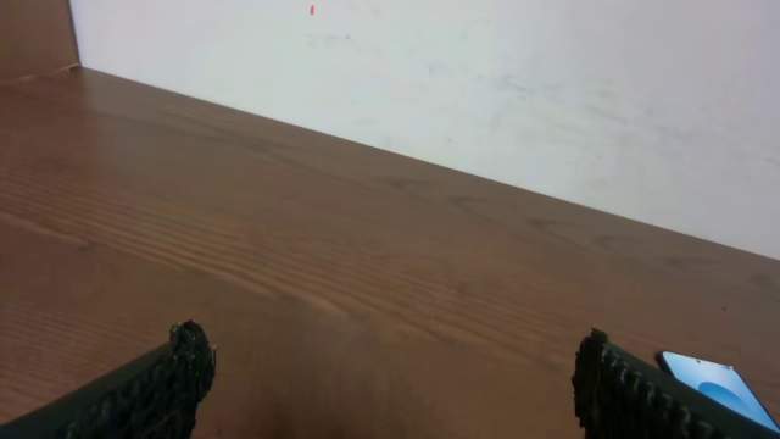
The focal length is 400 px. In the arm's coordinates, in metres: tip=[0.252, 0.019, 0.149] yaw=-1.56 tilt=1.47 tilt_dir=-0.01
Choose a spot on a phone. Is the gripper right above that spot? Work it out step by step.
Phone: pixel (711, 377)
Spot straight below the gripper: below the picture
Gap right in the picture ≈ 0.331 m
Gap up in the picture ≈ 0.162 m
Picture right, in the arm's axes = (cos(yaw), sin(yaw)) = (cos(-1.56), sin(-1.56)) = (0.011, -1.000)
Picture up, in the arm's axes = (-sin(yaw), cos(yaw)) = (1.000, 0.011)
Move = gap right * picture right + gap up * picture up = 0.331 * (0.011, -1.000) + 0.162 * (1.000, 0.011) = (0.166, -0.329) m
New position = tip + move = (0.252, 0.019) + (0.166, -0.329) = (0.418, -0.310) m
Distance to move = sqrt(0.166^2 + (-0.329)^2) = 0.369 m
Lined up (within 0.02 m)? 0.369 >= 0.02, so no
